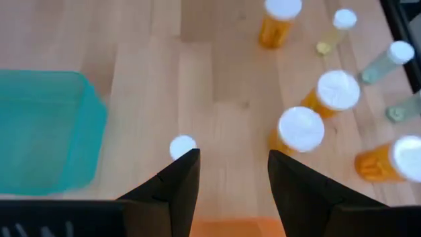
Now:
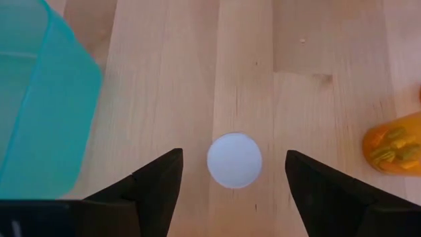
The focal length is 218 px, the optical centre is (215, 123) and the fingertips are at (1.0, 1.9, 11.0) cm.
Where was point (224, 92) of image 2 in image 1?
[184, 117]
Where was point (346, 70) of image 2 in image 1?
[257, 98]
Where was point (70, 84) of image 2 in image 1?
[92, 119]
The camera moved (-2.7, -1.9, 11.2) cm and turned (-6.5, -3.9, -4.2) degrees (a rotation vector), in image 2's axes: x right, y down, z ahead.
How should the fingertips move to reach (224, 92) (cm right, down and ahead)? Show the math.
Match in image 1: (184, 117)
Lens distortion: small
Without the rotation = (184, 117) rotated by (6.5, 3.9, 4.2) degrees = (200, 90)
Parallax in x = 200 - 224 = -24 px
Pixels from centre = 200 - 215 = -15 px
Depth = (focal length · move right - pixels from centre · move ahead) / parallax = (218 · (-2.7) - (-15) · 11.2) / (-24) = (-588.6 - (-168)) / (-24) = -420.6 / (-24) = 17.5 cm
Right of the camera = (x - centre x) · depth / focal length = (224 - 215) · 17.5 / 218 = 0.7 cm
Down from the camera = (y - centre y) · depth / focal length = (92 - 123) · 17.5 / 218 = -2.5 cm
From the fingertips = (right, down, depth) - fingertips = (0.7, -2.5, 17.5) - (1.0, 1.9, 11.0) = (-0.3, -4.4, 6.5) cm
Would the fingertips close on that exact spot? no
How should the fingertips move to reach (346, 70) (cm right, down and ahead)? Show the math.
Match in image 1: (257, 98)
Lens distortion: small
Without the rotation = (257, 98) rotated by (6.5, 3.9, 4.2) degrees = (276, 76)
Parallax in x = 276 - 346 = -70 px
Pixels from centre = 276 - 215 = 61 px
Depth = (focal length · move right - pixels from centre · move ahead) / parallax = (218 · (-2.7) - 61 · 11.2) / (-70) = (-588.6 - 683.2) / (-70) = -1271.8 / (-70) = 18.2 cm
Right of the camera ≈ 11.1 cm
Down from the camera ≈ -4.5 cm
From the fingertips = (right, down, depth) - fingertips = (11.1, -4.5, 18.2) - (1.0, 1.9, 11.0) = (10.1, -6.4, 7.2) cm
Would the fingertips close on that exact spot? no
